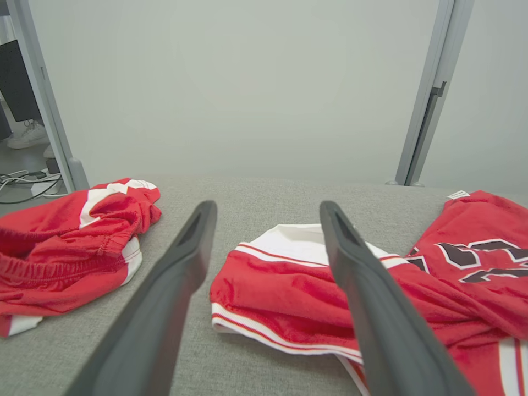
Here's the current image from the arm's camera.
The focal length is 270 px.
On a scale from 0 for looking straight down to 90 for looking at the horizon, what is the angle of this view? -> 60°
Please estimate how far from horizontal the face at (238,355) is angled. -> 0°
